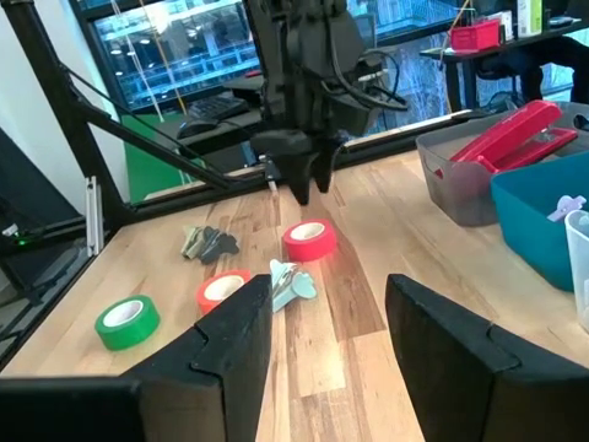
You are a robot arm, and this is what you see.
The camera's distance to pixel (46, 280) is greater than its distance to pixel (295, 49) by 2759mm.
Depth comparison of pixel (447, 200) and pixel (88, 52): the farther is pixel (88, 52).
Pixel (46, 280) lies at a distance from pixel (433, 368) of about 3688mm.
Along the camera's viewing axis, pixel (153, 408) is 37mm out.
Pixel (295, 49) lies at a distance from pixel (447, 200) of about 250mm.
